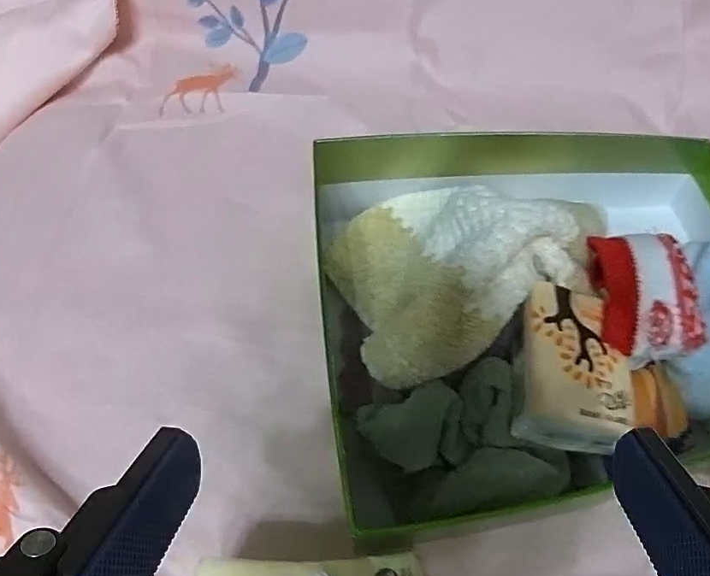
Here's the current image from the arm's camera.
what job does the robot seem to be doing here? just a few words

packing or unpacking a box

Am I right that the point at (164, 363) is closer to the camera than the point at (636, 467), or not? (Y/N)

N

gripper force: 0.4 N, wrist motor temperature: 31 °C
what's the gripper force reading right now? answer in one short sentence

the gripper force is reading 0.4 N.

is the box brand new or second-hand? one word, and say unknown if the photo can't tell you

unknown

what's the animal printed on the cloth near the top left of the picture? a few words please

an orange deer

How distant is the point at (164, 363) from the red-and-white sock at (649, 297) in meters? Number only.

0.247

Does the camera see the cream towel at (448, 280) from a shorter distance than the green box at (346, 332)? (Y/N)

Y

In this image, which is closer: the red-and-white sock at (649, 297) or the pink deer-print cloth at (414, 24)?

red-and-white sock

